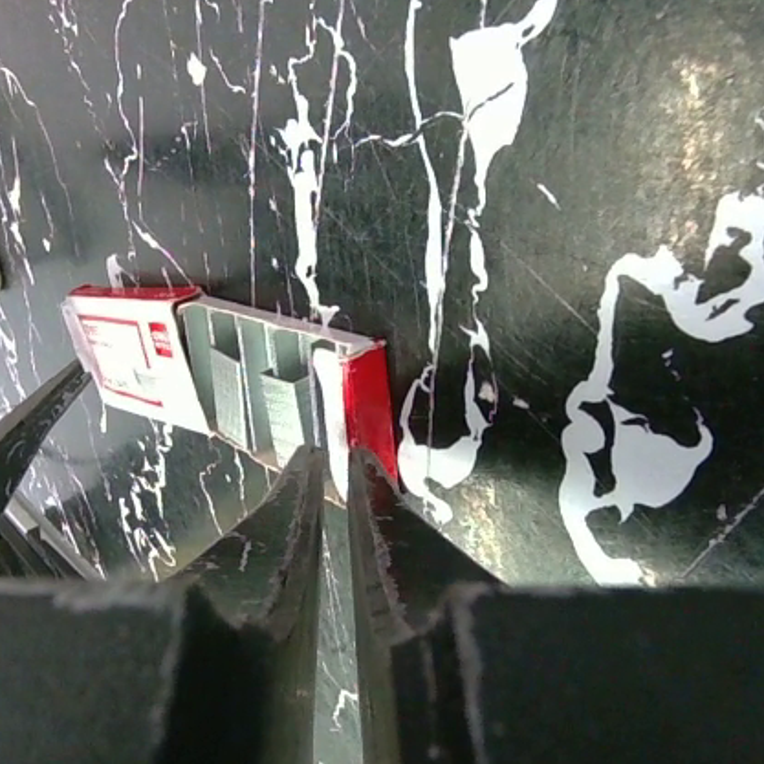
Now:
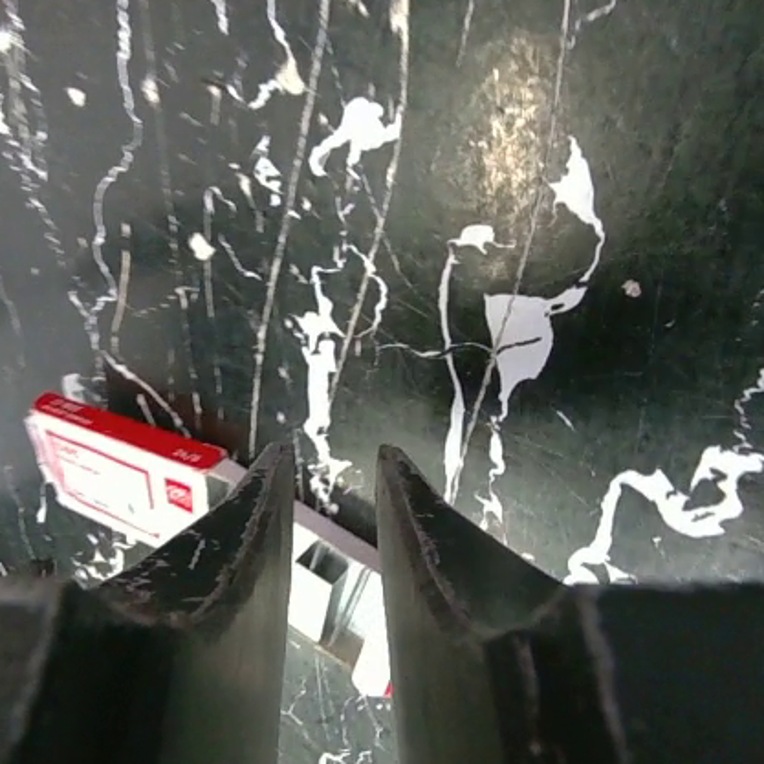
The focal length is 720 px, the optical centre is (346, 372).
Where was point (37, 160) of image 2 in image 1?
[70, 14]
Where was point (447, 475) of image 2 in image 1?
[430, 303]
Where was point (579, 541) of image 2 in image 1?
[577, 372]
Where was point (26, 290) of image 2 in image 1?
[74, 168]
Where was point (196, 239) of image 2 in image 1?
[192, 60]
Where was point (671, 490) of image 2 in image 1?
[680, 273]
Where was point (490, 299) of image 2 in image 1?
[456, 44]
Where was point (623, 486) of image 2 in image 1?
[622, 280]
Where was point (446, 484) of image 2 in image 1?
[430, 316]
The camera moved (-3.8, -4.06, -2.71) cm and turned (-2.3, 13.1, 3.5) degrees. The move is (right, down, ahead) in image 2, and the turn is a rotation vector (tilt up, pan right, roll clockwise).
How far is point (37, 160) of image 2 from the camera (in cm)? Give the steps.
In image 1: (70, 14)
Lens distortion: small
Without the rotation = (70, 14) rotated by (2.3, -13.1, -3.5) degrees = (-178, -48)
Shift in x = -178 - 37 = -215 px
Pixels from centre = -178 - 346 = -524 px
Depth = (focal length * move right - pixels from centre * move ahead) / shift = (720 * (-3.8) - (-524) * (-2.71)) / (-215) = (-2736 - 1420.04) / (-215) = -4156.04 / (-215) = 19.3 cm
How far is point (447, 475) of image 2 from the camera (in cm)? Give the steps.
In image 1: (430, 303)
Lens distortion: small
Without the rotation = (430, 303) rotated by (2.3, -13.1, -3.5) degrees = (259, 274)
Shift in y = 274 - 475 = -201 px
Pixels from centre = 274 - 372 = -98 px
Depth = (focal length * move down - pixels from centre * move ahead) / shift = (720 * (-4.06) - (-98) * (-2.71)) / (-201) = (-2923.2 - 265.58) / (-201) = -3188.78 / (-201) = 15.9 cm
